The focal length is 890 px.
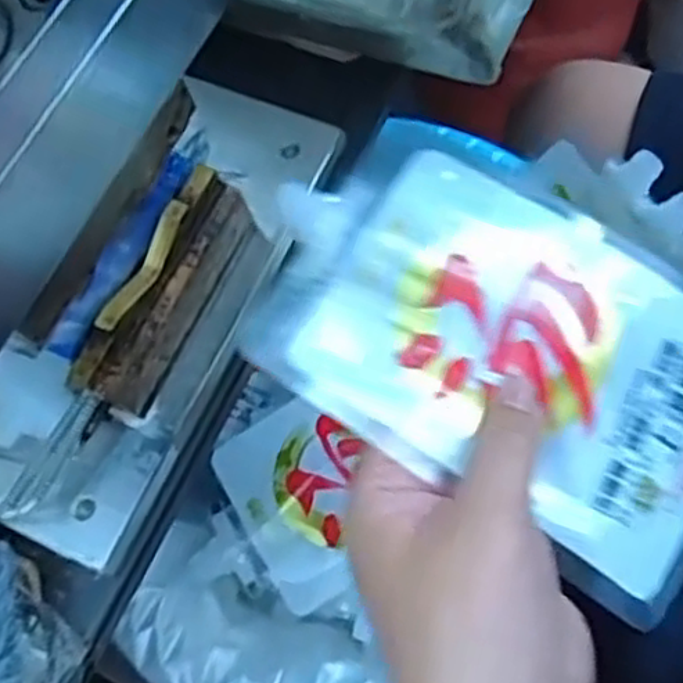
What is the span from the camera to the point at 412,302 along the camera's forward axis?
0.342 meters

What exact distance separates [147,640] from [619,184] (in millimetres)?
368

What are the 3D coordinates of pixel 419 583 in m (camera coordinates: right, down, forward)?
(0.026, 0.076, 0.300)

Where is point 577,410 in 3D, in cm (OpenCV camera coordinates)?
(8.7, 2.4, 32.8)

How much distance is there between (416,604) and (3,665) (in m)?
0.169

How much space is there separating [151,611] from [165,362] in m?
0.188

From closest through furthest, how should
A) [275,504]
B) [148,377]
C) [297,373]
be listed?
[297,373] → [148,377] → [275,504]

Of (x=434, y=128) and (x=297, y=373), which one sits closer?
(x=297, y=373)

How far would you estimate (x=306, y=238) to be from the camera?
342mm

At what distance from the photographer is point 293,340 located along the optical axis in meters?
0.326

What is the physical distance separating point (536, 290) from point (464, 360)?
0.039 meters

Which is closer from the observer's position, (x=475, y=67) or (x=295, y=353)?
(x=295, y=353)

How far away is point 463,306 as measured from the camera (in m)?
0.339

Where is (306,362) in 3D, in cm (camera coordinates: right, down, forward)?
(-1.2, 0.6, 32.5)

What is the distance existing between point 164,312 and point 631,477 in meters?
0.196

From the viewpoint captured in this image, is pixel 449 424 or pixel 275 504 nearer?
pixel 449 424

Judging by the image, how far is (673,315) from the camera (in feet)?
1.156

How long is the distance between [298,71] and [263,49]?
23 millimetres

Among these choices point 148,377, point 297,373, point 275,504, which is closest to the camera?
point 297,373

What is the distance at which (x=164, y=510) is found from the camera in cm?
41.4

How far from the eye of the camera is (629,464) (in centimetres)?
33.0

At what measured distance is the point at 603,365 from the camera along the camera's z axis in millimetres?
334

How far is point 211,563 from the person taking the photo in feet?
1.803
